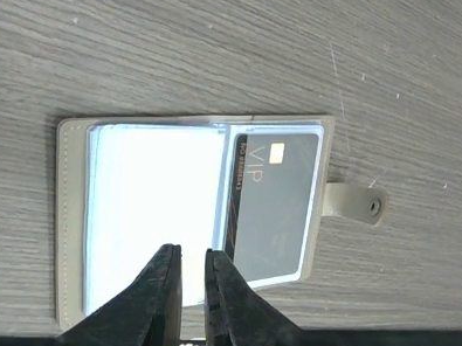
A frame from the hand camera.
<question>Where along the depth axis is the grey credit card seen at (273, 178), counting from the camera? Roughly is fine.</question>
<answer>I'd estimate 28 centimetres.</answer>
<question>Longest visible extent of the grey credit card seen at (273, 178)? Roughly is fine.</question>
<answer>It measures roughly 8 centimetres.</answer>
